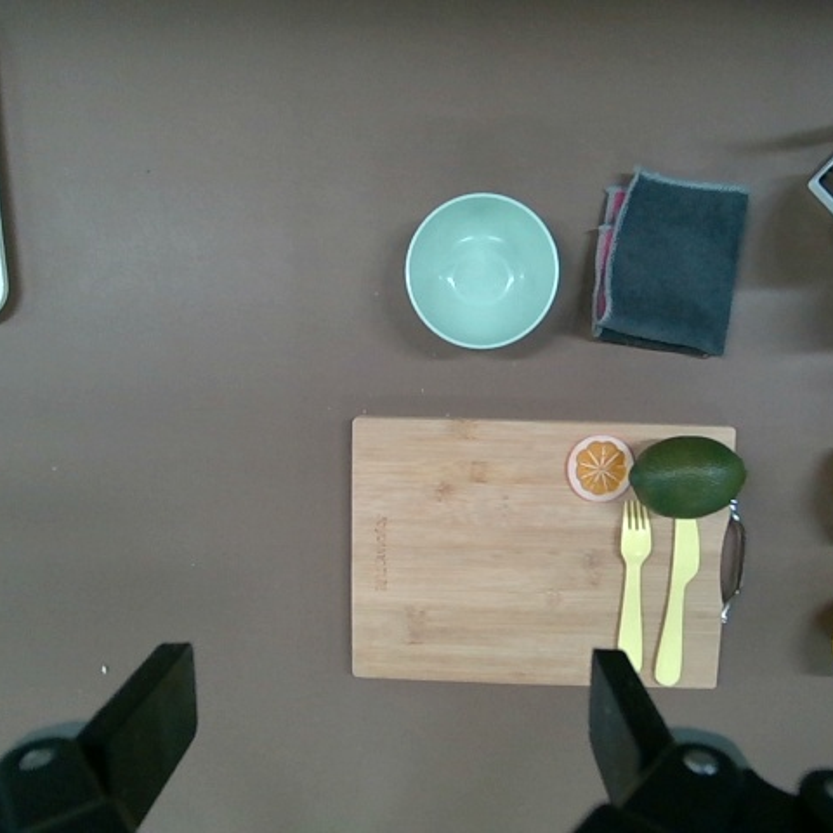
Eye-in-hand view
What would it take, sideways and vertically, for the arm to point at the pale green bowl near (483, 255)?
right 4.8 cm, then up 14.9 cm
The orange slice near (599, 464) is to the right of the end effector, true?
yes
Fingertips: closer than 20 cm to the wooden cutting board near (486, 573)?
no
What's the depth of the orange slice near (599, 464) in this frame?
~57.5 cm
Given the gripper's current pointing direction, how far ahead of the fingertips is the pale green bowl near (483, 255)?
~41.9 cm
